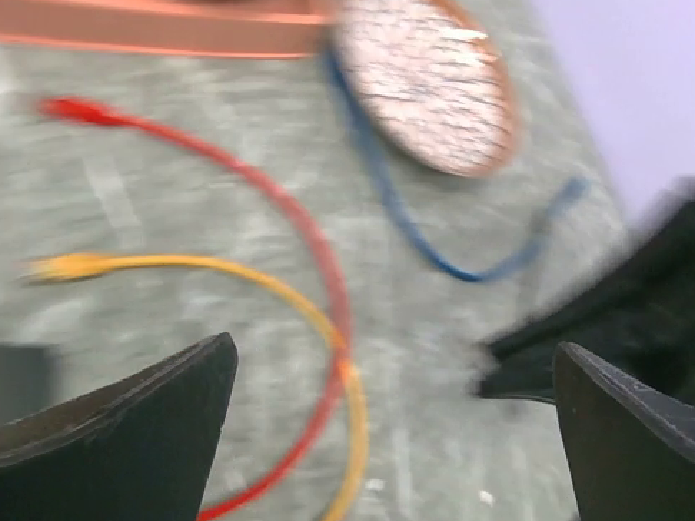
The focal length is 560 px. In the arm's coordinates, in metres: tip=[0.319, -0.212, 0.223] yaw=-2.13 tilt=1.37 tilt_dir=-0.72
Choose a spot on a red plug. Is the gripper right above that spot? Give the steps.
Red plug: at (67, 106)
Where the gripper would land: (157, 443)
Gap right in the image ≈ -0.089 m
Gap up in the image ≈ 0.178 m
Image right, in the arm's axes = (cos(yaw), sin(yaw)) = (cos(-2.13), sin(-2.13)) = (-0.531, -0.848)
Image up, in the arm's axes = (-sin(yaw), cos(yaw)) = (0.848, -0.531)
Move = gap right × image right + gap up × image up = -0.089 × (-0.531, -0.848) + 0.178 × (0.848, -0.531) = (0.198, -0.019) m
Target = tip + move = (0.319, -0.212) + (0.198, -0.019) = (0.517, -0.231) m
Length of the move = √(0.198² + (-0.019)²) = 0.199 m
Lined up (within 0.02 m)? 0.199 ≥ 0.02, so no
